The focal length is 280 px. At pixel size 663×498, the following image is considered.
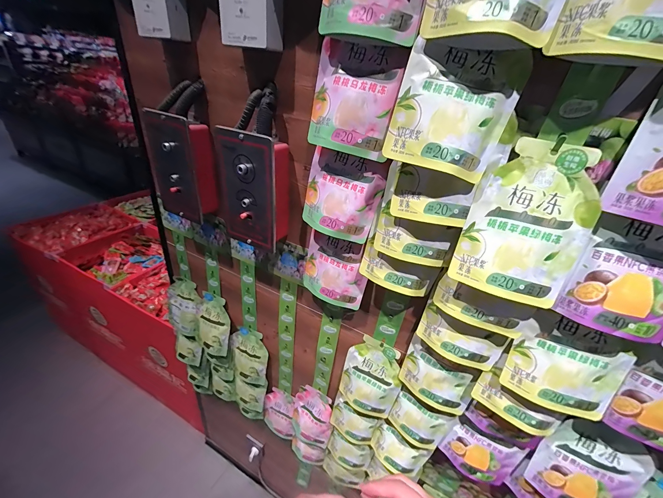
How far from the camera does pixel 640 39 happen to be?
24.6 centimetres

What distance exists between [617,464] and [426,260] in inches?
17.14

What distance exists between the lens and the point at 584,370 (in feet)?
1.244

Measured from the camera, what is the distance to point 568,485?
457 millimetres

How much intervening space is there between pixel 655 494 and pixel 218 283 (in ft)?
3.149

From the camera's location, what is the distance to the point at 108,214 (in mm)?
2162

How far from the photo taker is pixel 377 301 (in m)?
0.542

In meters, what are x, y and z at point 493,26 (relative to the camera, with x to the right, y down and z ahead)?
(0.160, -0.219, 0.275)

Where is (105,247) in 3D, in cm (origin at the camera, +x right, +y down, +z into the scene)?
(-144.4, -0.8, 177.8)

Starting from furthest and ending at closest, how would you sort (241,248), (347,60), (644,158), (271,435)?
(271,435) → (241,248) → (347,60) → (644,158)

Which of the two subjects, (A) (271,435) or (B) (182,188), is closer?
(B) (182,188)

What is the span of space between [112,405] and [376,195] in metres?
2.195

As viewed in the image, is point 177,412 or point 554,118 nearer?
point 554,118

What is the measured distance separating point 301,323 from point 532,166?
0.552m

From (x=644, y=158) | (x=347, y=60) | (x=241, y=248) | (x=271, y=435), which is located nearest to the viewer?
(x=644, y=158)

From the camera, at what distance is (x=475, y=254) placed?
36.8cm

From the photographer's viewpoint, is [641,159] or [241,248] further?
[241,248]

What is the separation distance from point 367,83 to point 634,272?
0.389 m

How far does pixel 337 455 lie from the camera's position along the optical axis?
0.778 meters

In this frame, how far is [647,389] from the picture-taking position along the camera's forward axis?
1.195 ft

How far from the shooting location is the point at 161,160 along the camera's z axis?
60.3 centimetres

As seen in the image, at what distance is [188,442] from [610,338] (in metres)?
1.831

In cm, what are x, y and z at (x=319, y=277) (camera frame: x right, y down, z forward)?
(-2.4, 5.7, 55.3)
